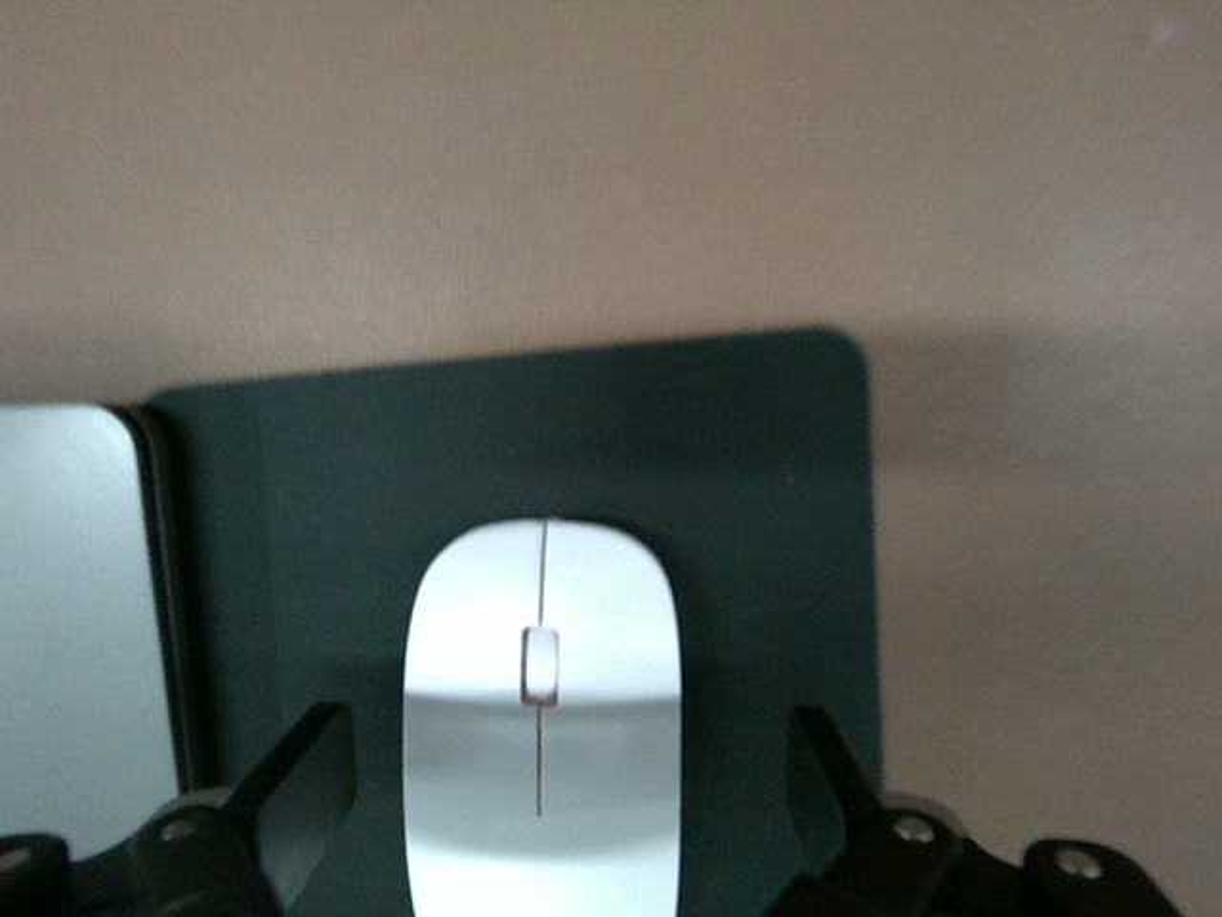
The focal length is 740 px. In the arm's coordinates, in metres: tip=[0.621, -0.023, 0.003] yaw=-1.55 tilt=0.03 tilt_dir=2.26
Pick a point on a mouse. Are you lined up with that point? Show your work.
Mouse: pixel (545, 717)
Going straight down, the gripper lands at: (570, 746)
Error right in the image ≈ -0.004 m
Error up in the image ≈ 0.013 m
Image right, in the arm's axes = (cos(yaw), sin(yaw)) = (cos(-1.55), sin(-1.55)) = (0.021, -1.000)
Image up, in the arm's axes = (-sin(yaw), cos(yaw)) = (1.000, 0.021)
Move = error right * image right + error up * image up = -0.004 * (0.021, -1.000) + 0.013 * (1.000, 0.021) = (0.013, 0.004) m
Goal = tip + move = (0.621, -0.023) + (0.013, 0.004) = (0.634, -0.019) m
Distance to move = sqrt(0.013^2 + 0.004^2) = 0.014 m
Lined up (within 0.02 m)? 0.014 < 0.02, so yes
